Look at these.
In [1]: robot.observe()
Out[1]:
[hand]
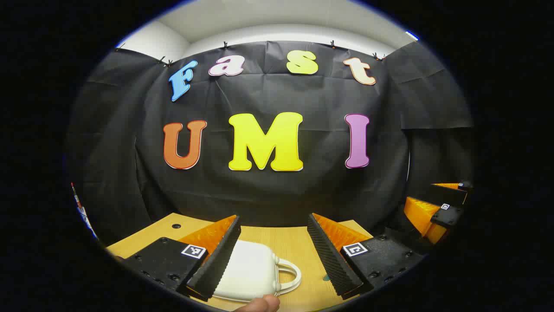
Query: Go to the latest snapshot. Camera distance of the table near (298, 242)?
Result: 0.478 meters
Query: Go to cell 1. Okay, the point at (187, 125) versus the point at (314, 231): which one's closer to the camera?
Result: The point at (314, 231)
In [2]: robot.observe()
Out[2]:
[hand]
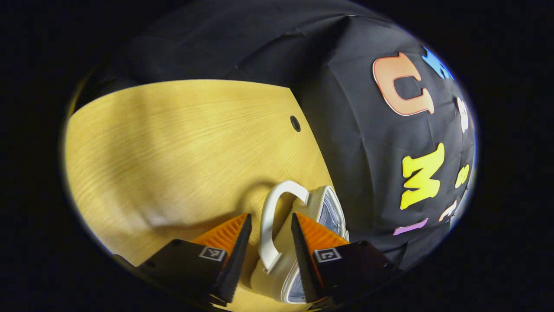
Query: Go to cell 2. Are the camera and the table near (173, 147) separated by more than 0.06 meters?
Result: Yes
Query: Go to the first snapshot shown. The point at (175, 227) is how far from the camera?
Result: 0.466 meters
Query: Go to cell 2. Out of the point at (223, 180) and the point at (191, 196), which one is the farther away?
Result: The point at (223, 180)
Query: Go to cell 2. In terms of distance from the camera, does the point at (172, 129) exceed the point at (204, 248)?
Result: Yes
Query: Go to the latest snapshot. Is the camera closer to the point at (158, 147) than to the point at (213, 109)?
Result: Yes
